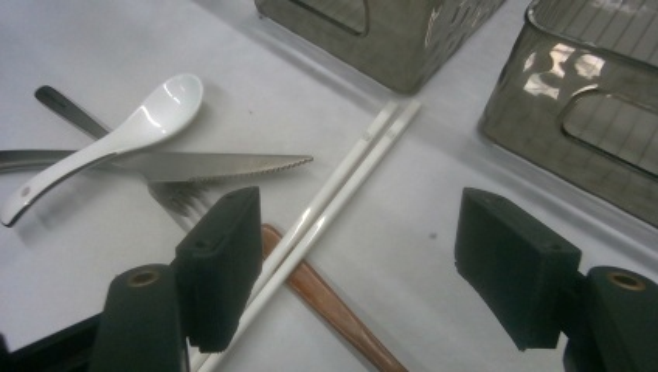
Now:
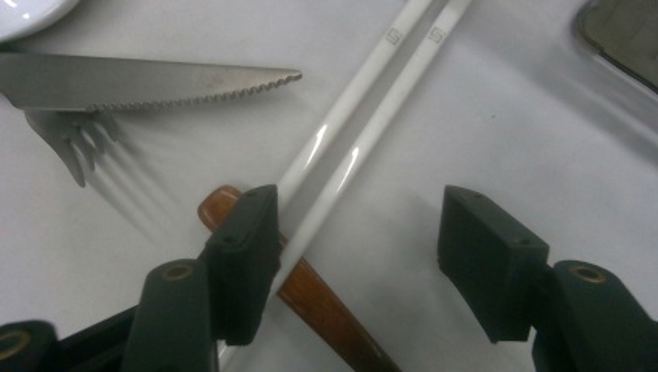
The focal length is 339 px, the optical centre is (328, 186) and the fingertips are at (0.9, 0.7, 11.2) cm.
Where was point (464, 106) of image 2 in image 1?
[413, 174]
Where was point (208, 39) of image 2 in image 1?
[259, 142]
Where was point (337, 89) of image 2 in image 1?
[334, 167]
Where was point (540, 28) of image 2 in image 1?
[459, 130]
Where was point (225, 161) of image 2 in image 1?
[265, 211]
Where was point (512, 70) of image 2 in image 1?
[443, 153]
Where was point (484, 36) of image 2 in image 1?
[424, 134]
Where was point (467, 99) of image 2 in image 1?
[415, 170]
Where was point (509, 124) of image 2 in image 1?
[444, 184]
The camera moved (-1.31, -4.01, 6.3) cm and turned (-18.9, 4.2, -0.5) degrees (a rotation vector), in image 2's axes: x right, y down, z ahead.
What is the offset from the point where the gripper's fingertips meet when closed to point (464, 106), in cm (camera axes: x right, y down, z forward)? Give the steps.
Match in image 1: (413, 174)
Lens distortion: small
Without the rotation = (413, 174) rotated by (18.9, -4.2, 0.5) degrees = (392, 58)
Shift in x = 392 - 464 = -72 px
Pixels from centre = 392 - 328 = 64 px
Depth = (focal length * move right - pixels from centre * move ahead) / shift = (339 * (-1.31) - 64 * 6.3) / (-72) = (-444.09 - 403.2) / (-72) = -847.29 / (-72) = 11.8 cm
Right of the camera = (x - centre x) * depth / focal length = (464 - 328) * 11.8 / 339 = 4.7 cm
Down from the camera = (y - centre y) * depth / focal length = (106 - 186) * 11.8 / 339 = -2.8 cm
Offset = (right, down, depth) - fingertips = (4.7, -2.8, 11.8) - (0.9, 0.7, 11.2) = (3.8, -3.5, 0.6) cm
Between the fingers? no
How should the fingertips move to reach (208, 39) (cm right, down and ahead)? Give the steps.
Match in image 1: (259, 142)
Lens distortion: small
Without the rotation = (259, 142) rotated by (18.9, -4.2, 0.5) degrees = (224, 15)
Shift in y = 15 - 39 = -24 px
Pixels from centre = 15 - 186 = -171 px
Depth = (focal length * move down - pixels from centre * move ahead) / shift = (339 * (-4.01) - (-171) * 6.3) / (-24) = (-1359.39 - (-1077.3)) / (-24) = -282.09 / (-24) = 11.8 cm
Right of the camera = (x - centre x) * depth / focal length = (208 - 328) * 11.8 / 339 = -4.2 cm
Down from the camera = (y - centre y) * depth / focal length = (39 - 186) * 11.8 / 339 = -5.1 cm
Offset = (right, down, depth) - fingertips = (-4.2, -5.1, 11.8) - (0.9, 0.7, 11.2) = (-5.1, -5.8, 0.6) cm
Between the fingers? no
